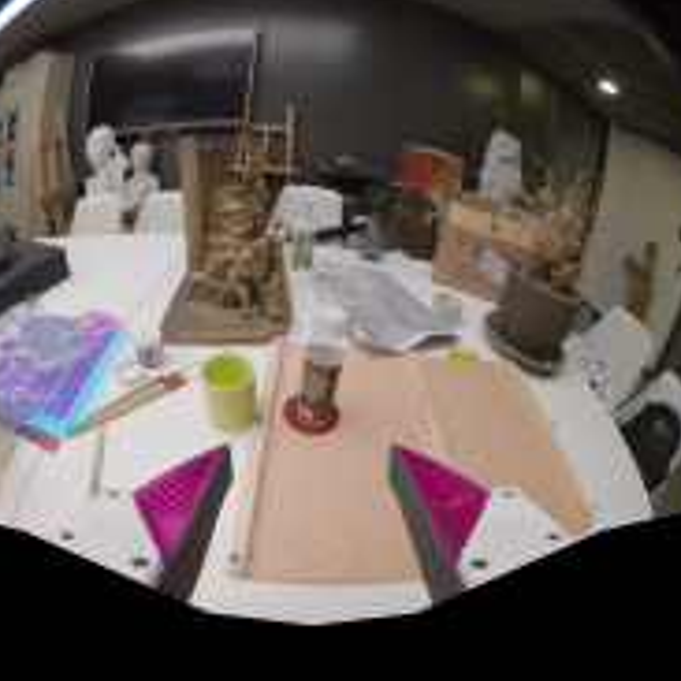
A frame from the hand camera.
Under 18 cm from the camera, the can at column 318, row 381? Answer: No
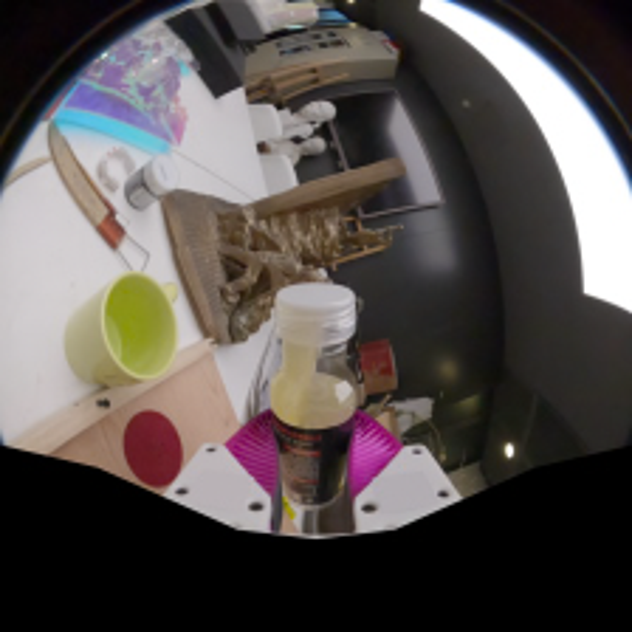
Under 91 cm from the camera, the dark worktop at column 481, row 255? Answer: No
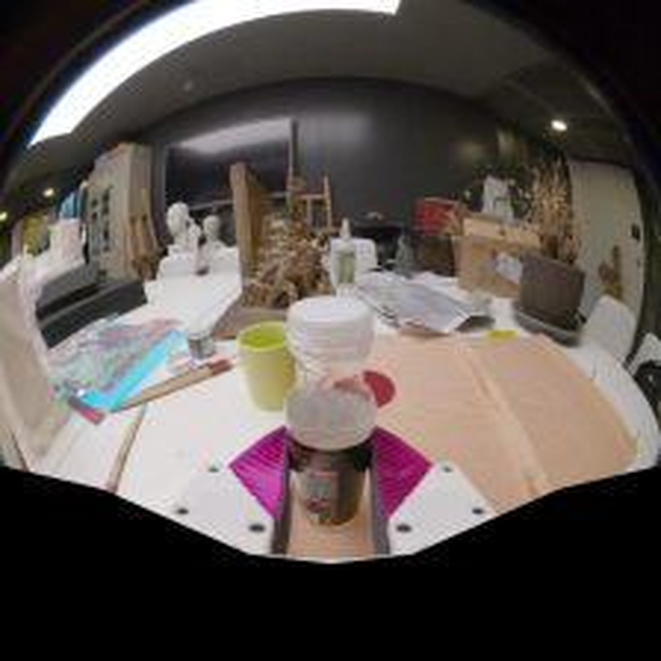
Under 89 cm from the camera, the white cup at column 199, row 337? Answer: Yes
